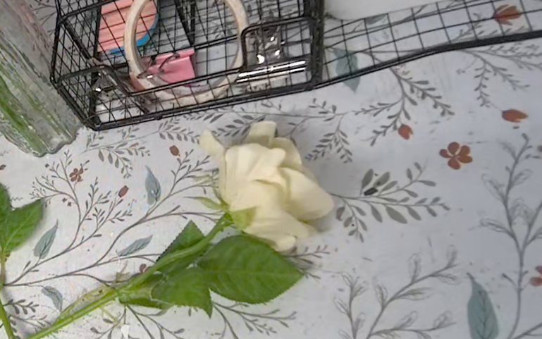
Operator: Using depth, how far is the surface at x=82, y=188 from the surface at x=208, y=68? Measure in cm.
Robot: Approx. 14.0 cm.
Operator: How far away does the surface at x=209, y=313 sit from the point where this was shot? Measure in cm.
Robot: Approx. 29.3 cm.
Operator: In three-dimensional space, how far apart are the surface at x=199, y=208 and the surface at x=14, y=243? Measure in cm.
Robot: Approx. 15.0 cm.
